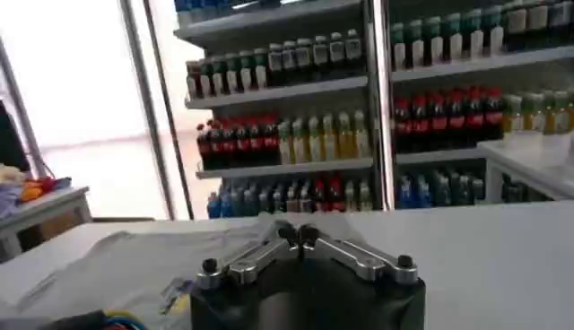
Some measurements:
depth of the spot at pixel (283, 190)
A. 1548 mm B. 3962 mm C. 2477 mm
A

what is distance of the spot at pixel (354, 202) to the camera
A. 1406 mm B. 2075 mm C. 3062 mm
A

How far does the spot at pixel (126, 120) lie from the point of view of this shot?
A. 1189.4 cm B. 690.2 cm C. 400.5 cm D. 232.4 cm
D

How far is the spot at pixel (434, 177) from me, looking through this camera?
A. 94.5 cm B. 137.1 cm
B

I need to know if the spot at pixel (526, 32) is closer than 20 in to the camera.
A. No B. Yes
A

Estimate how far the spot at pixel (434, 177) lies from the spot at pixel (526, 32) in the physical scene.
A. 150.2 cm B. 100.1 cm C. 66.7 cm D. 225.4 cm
C

